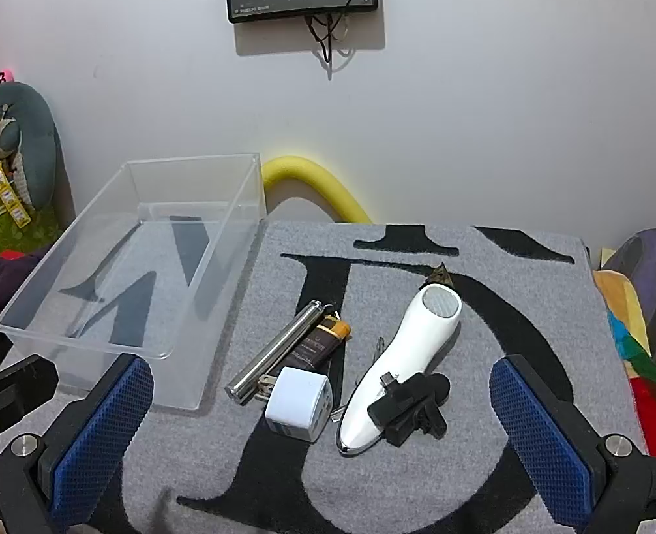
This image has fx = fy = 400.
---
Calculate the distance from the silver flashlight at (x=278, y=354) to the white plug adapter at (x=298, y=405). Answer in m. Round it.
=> 0.07 meters
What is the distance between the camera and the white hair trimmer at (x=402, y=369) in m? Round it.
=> 0.25 meters
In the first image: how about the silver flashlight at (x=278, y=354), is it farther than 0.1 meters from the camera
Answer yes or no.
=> Yes
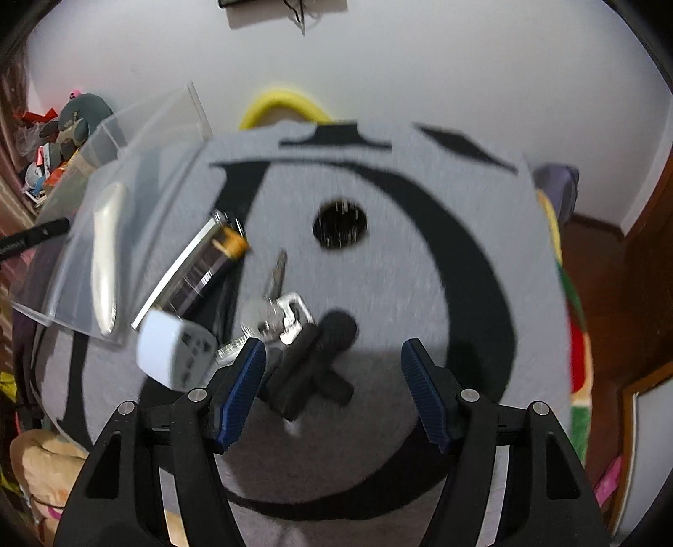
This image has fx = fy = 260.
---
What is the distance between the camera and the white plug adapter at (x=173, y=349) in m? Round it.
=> 0.10 meters
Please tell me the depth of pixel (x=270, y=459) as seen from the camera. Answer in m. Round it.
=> 0.11 meters
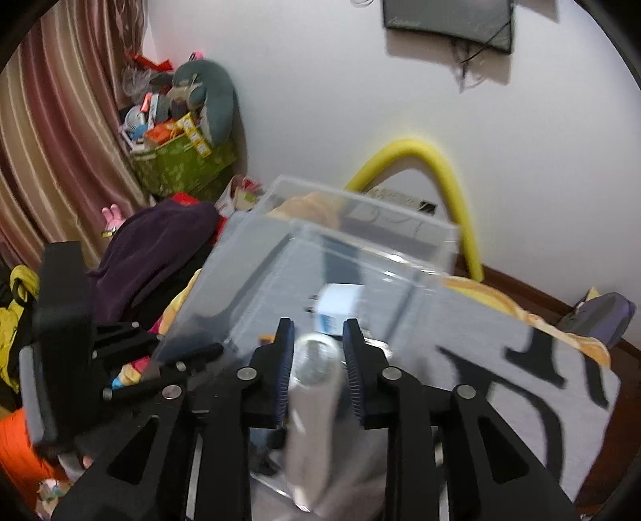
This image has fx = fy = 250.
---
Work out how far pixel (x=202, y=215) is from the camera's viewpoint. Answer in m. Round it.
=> 0.46 meters
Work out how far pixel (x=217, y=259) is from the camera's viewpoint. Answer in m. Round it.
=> 0.27 meters
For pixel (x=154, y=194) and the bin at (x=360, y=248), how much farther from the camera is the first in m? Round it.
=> 1.00 meters
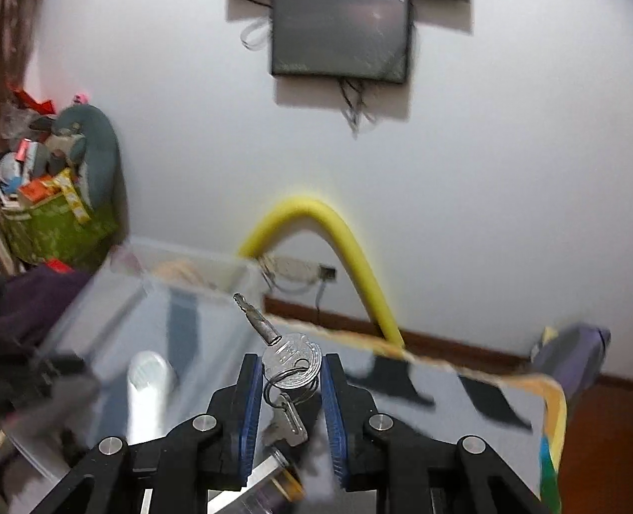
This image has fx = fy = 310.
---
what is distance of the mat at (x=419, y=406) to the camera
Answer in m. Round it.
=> 0.26 meters
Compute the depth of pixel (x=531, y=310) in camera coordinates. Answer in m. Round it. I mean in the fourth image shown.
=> 1.01 meters
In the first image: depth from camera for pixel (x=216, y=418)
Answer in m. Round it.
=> 0.25 meters
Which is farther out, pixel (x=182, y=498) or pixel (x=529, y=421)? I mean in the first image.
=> Pixel (x=182, y=498)
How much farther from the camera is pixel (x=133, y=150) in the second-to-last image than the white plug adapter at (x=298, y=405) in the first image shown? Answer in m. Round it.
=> 0.74 meters
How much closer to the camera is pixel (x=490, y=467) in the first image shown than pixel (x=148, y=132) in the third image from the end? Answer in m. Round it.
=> 0.69 meters
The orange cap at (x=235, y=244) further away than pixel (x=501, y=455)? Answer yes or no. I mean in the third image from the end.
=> Yes
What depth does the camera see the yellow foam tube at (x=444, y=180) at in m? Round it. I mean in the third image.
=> 0.79 meters
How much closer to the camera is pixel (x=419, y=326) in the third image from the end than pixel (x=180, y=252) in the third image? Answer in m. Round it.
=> 0.26 meters
